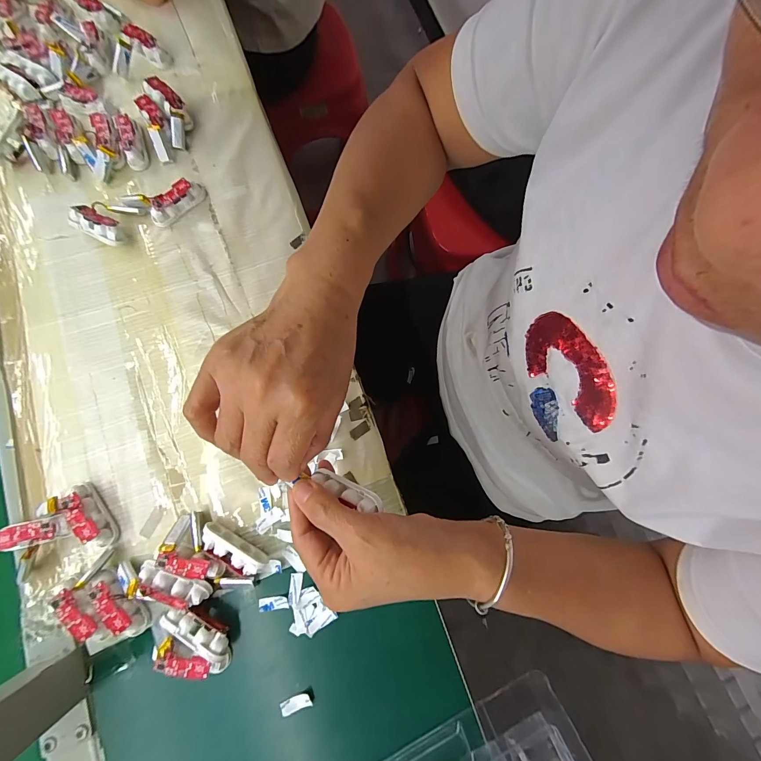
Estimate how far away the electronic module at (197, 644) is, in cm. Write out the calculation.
Edges: (152, 655), (232, 655)
Actual span ≈ 6.7 cm
Span in pixels = 232 - 152 = 80 px
Focal length ≈ 350 px
Distance from the camera = focal length * actual span / span in pixels = 350 * 6.7 / 80 = 29.3 cm
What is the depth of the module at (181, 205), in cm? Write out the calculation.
Edges: (151, 218), (202, 185)
Actual span ≈ 6.5 cm
Span in pixels = sqrt((202 - 151)^2 + (218 - 185)^2) = 61 px
Distance from the camera = focal length * actual span / span in pixels = 350 * 6.5 / 61 = 37.3 cm
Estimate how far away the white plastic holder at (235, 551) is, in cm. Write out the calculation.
Edges: (202, 530), (264, 570)
Actual span ≈ 6.4 cm
Span in pixels = sqrt((264 - 202)^2 + (570 - 530)^2) = 74 px
Distance from the camera = focal length * actual span / span in pixels = 350 * 6.4 / 74 = 30.3 cm
